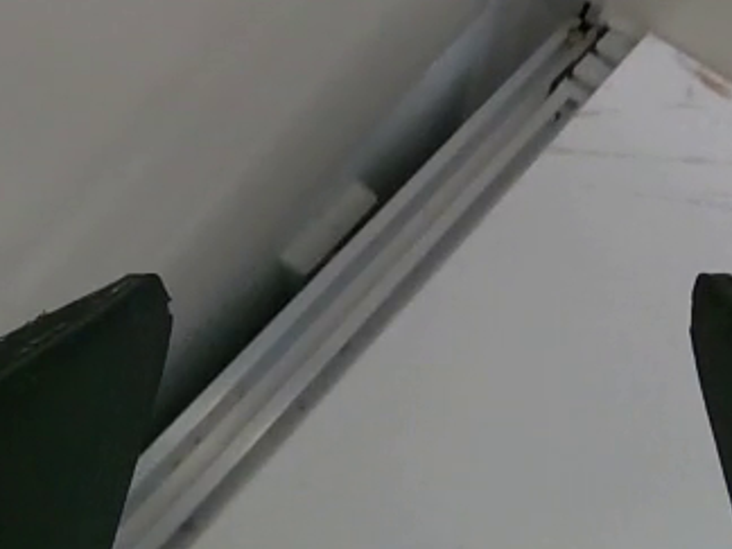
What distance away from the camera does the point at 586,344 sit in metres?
0.487

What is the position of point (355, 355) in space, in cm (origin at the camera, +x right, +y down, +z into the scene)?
(-0.5, 4.3, 48.7)

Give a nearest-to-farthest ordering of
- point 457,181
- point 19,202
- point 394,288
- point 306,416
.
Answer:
point 19,202 → point 306,416 → point 394,288 → point 457,181

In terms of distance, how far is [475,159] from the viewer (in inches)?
22.00

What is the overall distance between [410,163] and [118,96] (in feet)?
1.261

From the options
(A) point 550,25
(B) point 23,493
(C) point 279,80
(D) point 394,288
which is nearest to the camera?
(B) point 23,493

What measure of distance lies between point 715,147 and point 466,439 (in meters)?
0.252

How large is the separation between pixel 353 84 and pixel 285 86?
0.265 feet

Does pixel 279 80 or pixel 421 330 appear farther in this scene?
pixel 421 330

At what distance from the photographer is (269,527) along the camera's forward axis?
0.445 meters

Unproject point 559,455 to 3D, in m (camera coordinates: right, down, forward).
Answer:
(0.101, 0.094, 0.461)

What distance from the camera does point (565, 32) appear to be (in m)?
0.621

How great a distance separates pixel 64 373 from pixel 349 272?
0.400 meters

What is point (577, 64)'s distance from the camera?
0.586 m

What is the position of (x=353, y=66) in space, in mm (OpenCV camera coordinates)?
(-7, -116, 489)

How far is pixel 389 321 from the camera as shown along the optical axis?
1.623ft

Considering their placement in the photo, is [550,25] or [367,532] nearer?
[367,532]

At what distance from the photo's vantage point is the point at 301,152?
0.503m

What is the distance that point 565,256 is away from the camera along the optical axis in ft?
1.675

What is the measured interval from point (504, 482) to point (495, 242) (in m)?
0.137

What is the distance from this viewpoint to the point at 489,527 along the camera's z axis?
446 millimetres

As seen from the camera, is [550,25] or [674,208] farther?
[550,25]

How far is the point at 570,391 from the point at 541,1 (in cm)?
32.0
